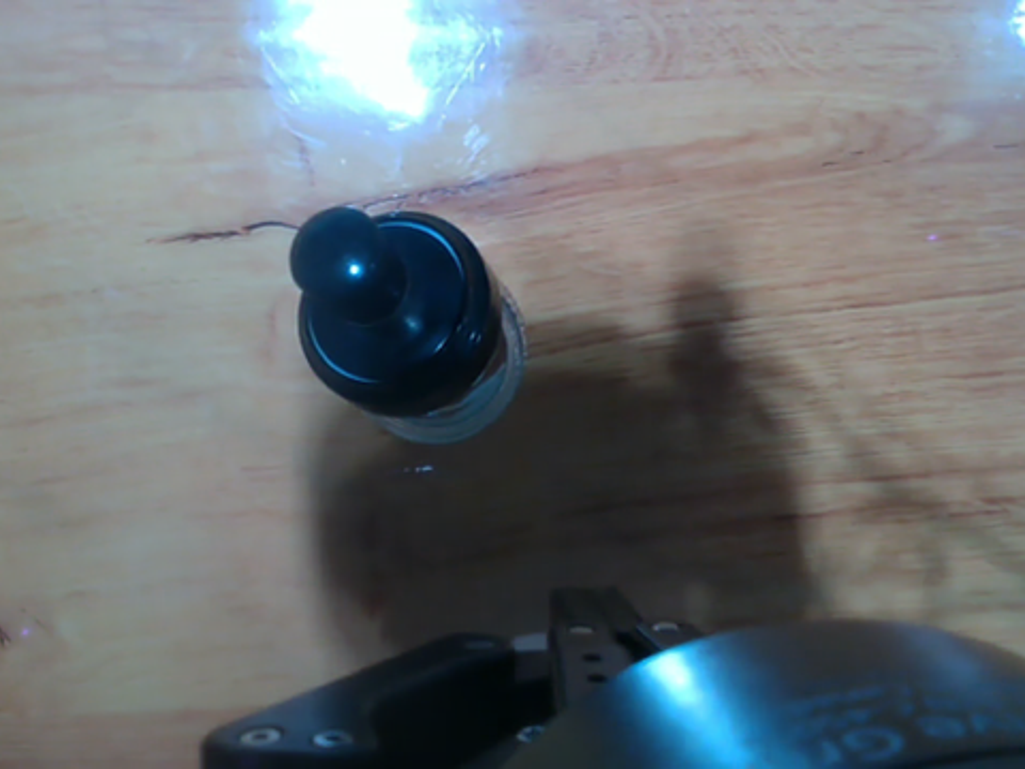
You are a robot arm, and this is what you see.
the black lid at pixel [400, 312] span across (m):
0.06
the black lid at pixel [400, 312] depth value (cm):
28
